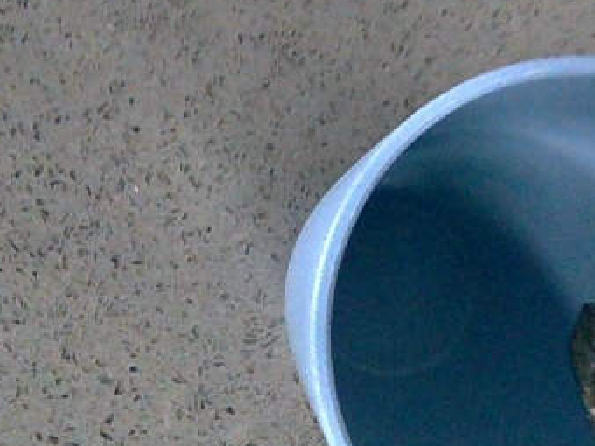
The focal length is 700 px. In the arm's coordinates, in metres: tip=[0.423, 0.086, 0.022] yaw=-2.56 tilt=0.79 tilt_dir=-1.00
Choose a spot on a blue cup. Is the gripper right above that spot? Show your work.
Blue cup: at (559, 184)
Where the gripper would land: (272, 328)
Offset right in the image ~ 0.064 m
Offset up in the image ~ 0.033 m
Image right, in the arm's axes = (cos(yaw), sin(yaw)) = (cos(-2.56), sin(-2.56)) = (-0.836, -0.549)
Image up, in the arm's axes = (-sin(yaw), cos(yaw)) = (0.549, -0.836)
Move = offset right * image right + offset up * image up = 0.064 * (-0.836, -0.549) + 0.033 * (0.549, -0.836) = (-0.035, -0.063) m
Target = tip + move = (0.423, 0.086) + (-0.035, -0.063) = (0.388, 0.023) m
Distance to move = sqrt((-0.035)**2 + (-0.063)**2) = 0.072 m
Lined up (within 0.02 m)? 0.072 >= 0.02, so no
